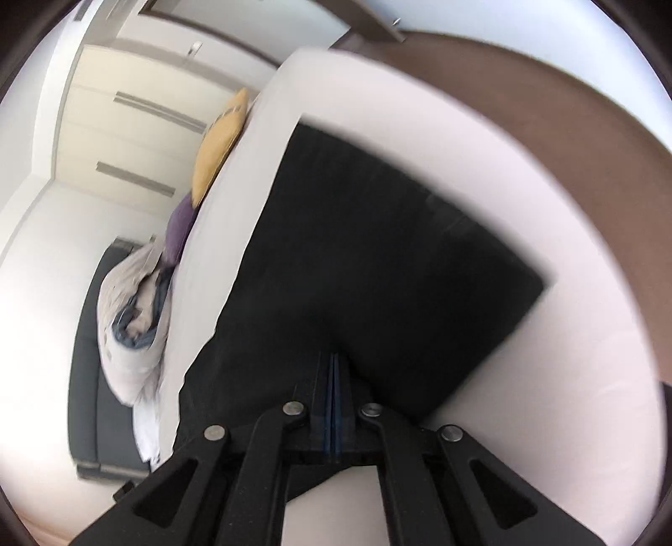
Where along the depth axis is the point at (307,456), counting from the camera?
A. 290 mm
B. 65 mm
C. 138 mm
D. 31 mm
B

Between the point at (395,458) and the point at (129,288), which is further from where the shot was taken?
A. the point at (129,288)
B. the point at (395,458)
A

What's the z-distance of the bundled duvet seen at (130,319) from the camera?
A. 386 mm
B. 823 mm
B

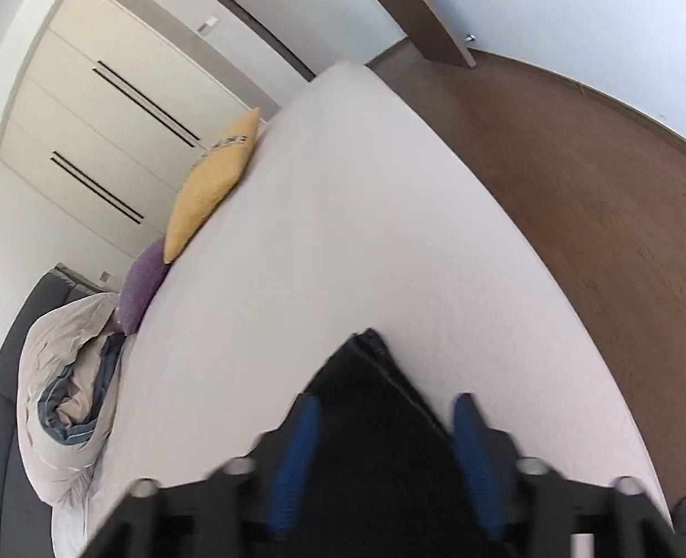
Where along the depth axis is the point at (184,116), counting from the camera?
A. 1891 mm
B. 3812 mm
A

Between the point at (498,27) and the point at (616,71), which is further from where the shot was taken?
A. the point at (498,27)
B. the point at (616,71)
A

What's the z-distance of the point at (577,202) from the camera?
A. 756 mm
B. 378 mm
A

